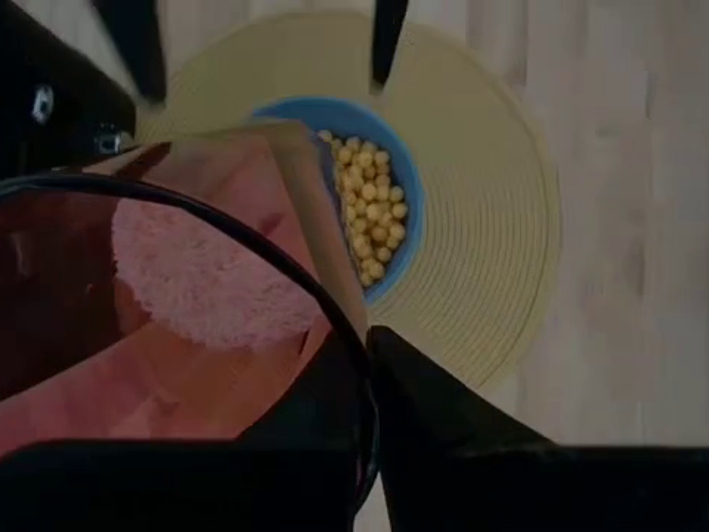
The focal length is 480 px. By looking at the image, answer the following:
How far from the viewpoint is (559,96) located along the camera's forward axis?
0.39 m

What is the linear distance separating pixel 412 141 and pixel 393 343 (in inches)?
12.42

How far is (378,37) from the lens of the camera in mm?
154

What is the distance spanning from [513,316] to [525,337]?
0.02 metres

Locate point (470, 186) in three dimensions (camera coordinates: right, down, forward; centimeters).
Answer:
(9.1, -6.2, 38.4)

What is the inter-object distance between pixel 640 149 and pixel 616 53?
8.0 centimetres

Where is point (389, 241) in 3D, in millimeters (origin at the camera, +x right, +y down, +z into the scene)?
(23, -17, 336)

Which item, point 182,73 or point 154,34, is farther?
point 182,73

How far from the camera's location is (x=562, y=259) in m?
0.38

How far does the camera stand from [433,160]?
0.39 metres

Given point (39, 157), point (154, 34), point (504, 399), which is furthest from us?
point (504, 399)

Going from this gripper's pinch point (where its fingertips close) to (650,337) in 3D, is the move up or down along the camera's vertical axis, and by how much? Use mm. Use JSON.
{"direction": "down", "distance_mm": 35}

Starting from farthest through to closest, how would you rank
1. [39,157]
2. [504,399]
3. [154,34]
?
[504,399]
[39,157]
[154,34]

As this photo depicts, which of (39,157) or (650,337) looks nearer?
(39,157)

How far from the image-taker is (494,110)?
1.279 feet

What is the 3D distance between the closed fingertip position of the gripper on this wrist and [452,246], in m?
0.28

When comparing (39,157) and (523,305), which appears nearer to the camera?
(39,157)

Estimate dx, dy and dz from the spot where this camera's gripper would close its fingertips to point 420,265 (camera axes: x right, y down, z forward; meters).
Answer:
(0.047, -0.021, 0.269)

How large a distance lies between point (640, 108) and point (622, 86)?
0.02m

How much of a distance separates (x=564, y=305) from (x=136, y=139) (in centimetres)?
37.3

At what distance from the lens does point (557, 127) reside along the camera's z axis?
389 mm

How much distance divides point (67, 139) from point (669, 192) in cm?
44.4

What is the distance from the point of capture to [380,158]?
33.7 centimetres

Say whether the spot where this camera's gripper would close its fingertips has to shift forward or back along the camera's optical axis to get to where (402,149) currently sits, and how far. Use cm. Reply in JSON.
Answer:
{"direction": "forward", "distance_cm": 21.3}

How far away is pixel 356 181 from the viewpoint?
0.33m

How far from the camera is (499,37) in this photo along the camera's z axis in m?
0.40

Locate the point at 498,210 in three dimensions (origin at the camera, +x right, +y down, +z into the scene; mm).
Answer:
(112, -43, 383)
